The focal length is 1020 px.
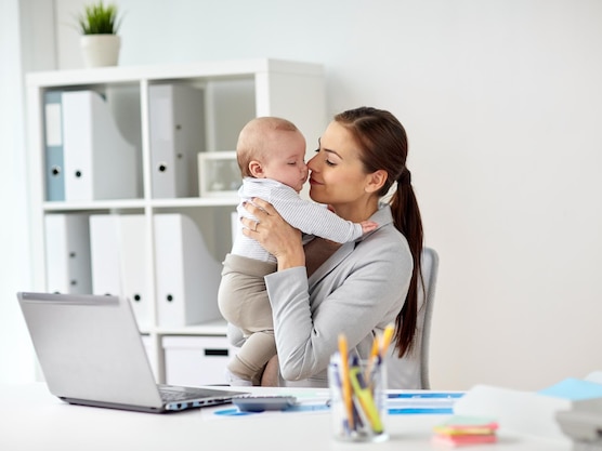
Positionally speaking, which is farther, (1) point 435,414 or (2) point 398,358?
(2) point 398,358

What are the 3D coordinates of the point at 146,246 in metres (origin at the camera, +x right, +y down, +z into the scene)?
(-0.54, 0.07, 3.56)

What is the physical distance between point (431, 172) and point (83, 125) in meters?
1.23

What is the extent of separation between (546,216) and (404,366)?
1.22 m

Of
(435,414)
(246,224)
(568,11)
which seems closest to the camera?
(435,414)

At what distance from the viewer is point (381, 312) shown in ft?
7.31

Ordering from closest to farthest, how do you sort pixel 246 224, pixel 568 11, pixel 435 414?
pixel 435 414 → pixel 246 224 → pixel 568 11

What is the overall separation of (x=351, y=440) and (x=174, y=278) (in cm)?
209

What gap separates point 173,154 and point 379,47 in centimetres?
81

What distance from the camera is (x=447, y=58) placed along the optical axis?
3.51m

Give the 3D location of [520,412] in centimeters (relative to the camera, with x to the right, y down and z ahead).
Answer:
(33, 28, 153)

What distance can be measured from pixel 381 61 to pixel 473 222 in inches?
25.6

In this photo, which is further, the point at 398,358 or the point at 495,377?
the point at 495,377

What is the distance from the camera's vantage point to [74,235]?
3692mm

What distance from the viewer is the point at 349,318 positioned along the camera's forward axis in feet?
7.14

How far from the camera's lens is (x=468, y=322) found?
11.6ft

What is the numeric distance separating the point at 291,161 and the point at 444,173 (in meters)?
1.19

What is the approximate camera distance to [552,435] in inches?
58.6

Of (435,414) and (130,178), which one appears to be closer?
(435,414)

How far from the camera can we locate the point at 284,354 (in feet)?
7.16

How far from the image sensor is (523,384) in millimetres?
3494

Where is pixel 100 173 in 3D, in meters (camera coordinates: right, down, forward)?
(-0.71, -0.18, 3.63)

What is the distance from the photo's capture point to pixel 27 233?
3966mm
